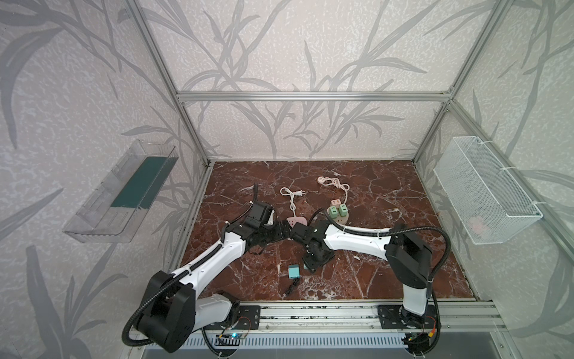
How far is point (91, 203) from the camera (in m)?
0.60
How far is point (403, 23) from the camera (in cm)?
78.2
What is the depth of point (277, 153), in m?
1.25
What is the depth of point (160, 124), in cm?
89.4
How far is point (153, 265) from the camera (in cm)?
84.4
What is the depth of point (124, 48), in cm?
71.2
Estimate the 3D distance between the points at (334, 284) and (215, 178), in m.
0.79
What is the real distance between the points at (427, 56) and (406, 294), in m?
0.87
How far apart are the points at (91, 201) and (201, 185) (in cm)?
58.8
